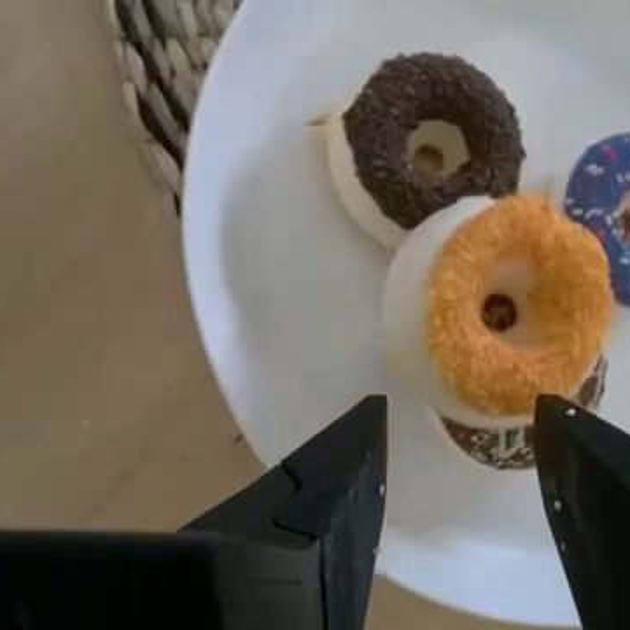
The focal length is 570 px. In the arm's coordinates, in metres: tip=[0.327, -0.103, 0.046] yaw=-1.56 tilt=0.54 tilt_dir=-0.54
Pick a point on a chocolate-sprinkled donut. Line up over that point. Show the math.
Chocolate-sprinkled donut: pixel (424, 137)
Where the gripper would land: (434, 418)
Error right in the image: about 0.004 m
Error up in the image: about 0.065 m
Image right, in the arm's axes = (cos(yaw), sin(yaw)) = (cos(-1.56), sin(-1.56)) = (0.011, -1.000)
Image up, in the arm's axes = (-sin(yaw), cos(yaw)) = (1.000, 0.011)
Move = error right * image right + error up * image up = 0.004 * (0.011, -1.000) + 0.065 * (1.000, 0.011) = (0.065, -0.003) m
Target = tip + move = (0.327, -0.103) + (0.065, -0.003) = (0.392, -0.106) m
Distance to move = sqrt(0.065^2 + (-0.003)^2) = 0.065 m
Lined up before the move (within 0.02 m)? 0.065 >= 0.02, so no
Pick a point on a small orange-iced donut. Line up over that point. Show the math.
Small orange-iced donut: pixel (497, 294)
Where the gripper would land: (434, 418)
Error right in the image: about 0.014 m
Error up in the image: about 0.025 m
Image right, in the arm's axes = (cos(yaw), sin(yaw)) = (cos(-1.56), sin(-1.56)) = (0.011, -1.000)
Image up, in the arm's axes = (-sin(yaw), cos(yaw)) = (1.000, 0.011)
Move = error right * image right + error up * image up = 0.014 * (0.011, -1.000) + 0.025 * (1.000, 0.011) = (0.025, -0.014) m
Target = tip + move = (0.327, -0.103) + (0.025, -0.014) = (0.352, -0.117) m
Distance to move = sqrt(0.025^2 + (-0.014)^2) = 0.029 m
Lined up before the move (within 0.02 m)? 0.029 >= 0.02, so no
